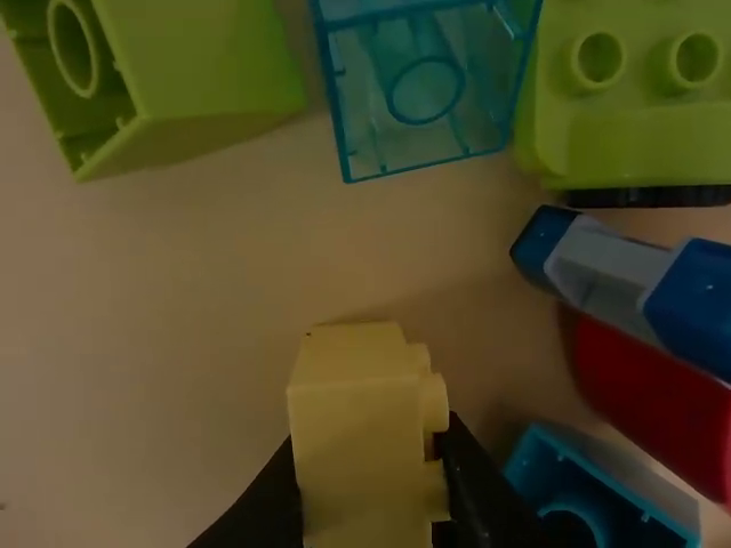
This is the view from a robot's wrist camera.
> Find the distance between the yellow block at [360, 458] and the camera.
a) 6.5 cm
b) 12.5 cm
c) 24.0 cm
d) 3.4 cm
a
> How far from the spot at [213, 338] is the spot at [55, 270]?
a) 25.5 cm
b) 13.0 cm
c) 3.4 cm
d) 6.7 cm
c
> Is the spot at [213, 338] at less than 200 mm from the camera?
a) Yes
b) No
a
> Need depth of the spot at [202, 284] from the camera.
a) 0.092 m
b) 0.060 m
a
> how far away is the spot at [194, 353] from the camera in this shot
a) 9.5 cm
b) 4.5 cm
a
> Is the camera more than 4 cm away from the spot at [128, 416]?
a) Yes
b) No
a
